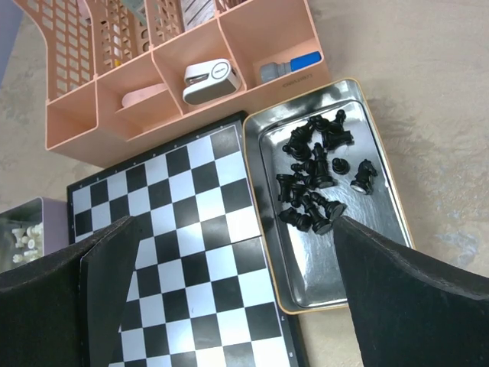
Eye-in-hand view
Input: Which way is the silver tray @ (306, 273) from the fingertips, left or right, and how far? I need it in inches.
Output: Right by 2.6 inches
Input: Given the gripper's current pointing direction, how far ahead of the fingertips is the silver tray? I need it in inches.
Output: 2.2 inches
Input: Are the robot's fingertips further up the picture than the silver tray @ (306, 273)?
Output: Yes
